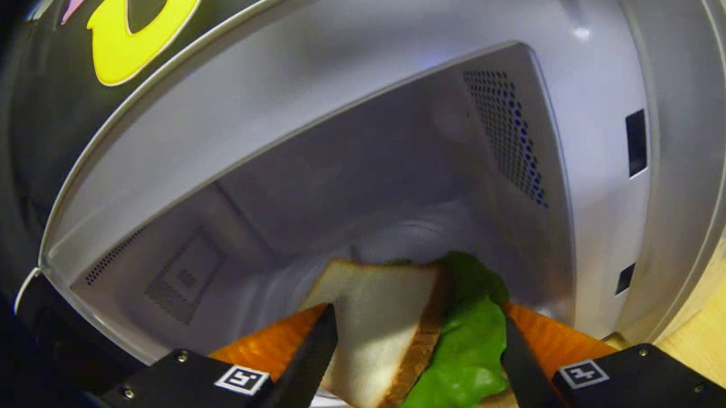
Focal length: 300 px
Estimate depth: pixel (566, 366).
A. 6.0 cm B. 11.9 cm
A

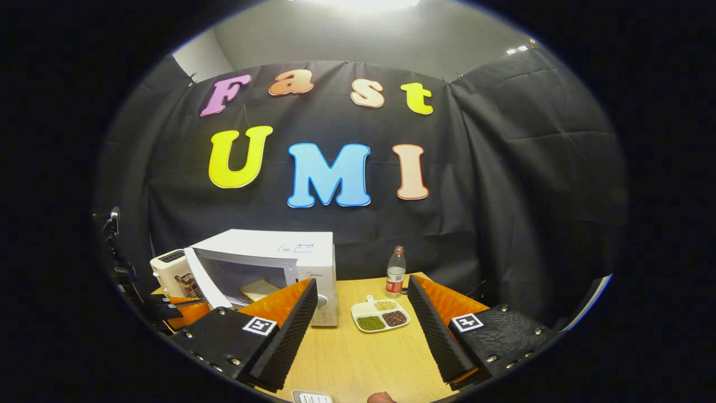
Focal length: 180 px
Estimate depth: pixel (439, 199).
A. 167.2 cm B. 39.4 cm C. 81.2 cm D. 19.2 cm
C

